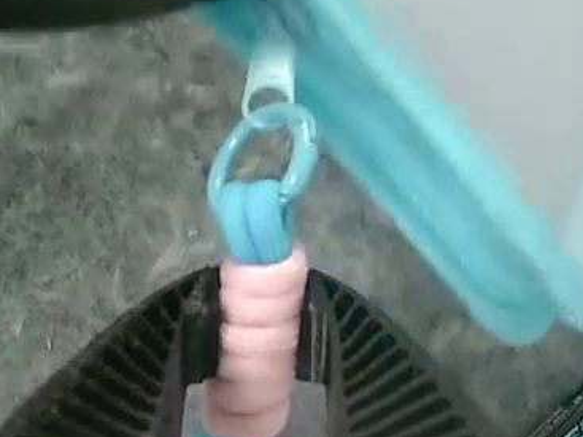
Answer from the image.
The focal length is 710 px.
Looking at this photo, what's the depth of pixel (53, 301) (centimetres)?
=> Close to 21.5 cm.
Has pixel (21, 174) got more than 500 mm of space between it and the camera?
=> No.
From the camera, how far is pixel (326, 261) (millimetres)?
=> Its depth is about 233 mm.
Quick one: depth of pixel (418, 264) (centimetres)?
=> It's 23.9 cm away.
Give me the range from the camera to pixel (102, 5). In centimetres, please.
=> The camera is 10.1 cm from pixel (102, 5).
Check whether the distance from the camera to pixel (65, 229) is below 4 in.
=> No.
